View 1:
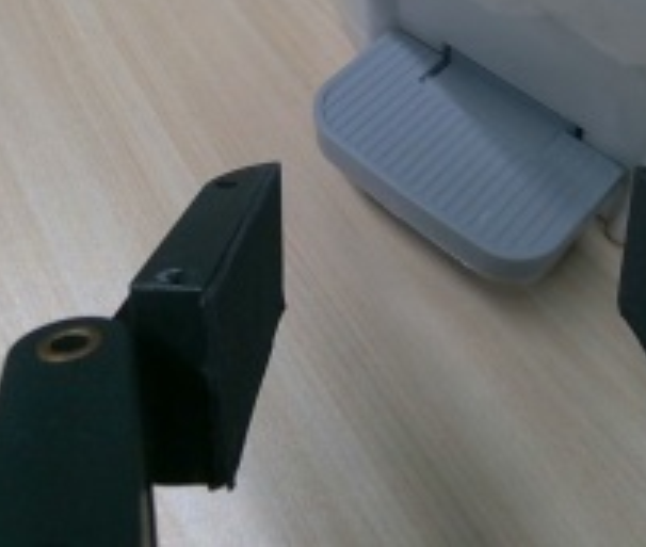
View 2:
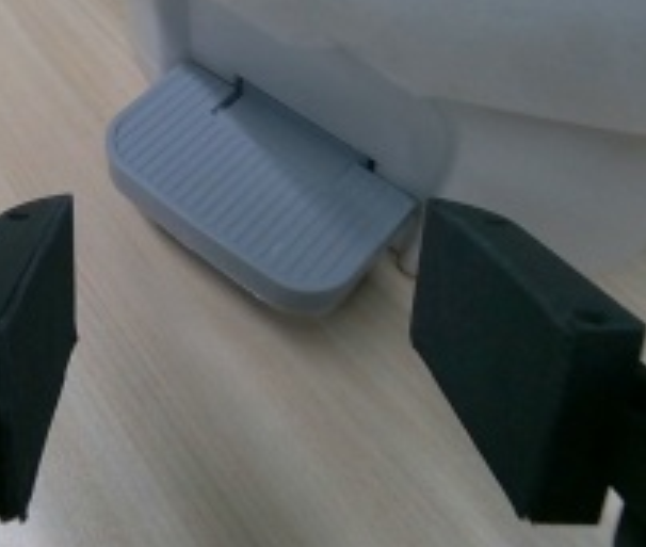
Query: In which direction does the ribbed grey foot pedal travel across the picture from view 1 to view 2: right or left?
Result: Left
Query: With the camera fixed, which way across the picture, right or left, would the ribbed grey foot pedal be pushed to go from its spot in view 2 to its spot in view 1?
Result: Right
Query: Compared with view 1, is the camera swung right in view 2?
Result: Yes
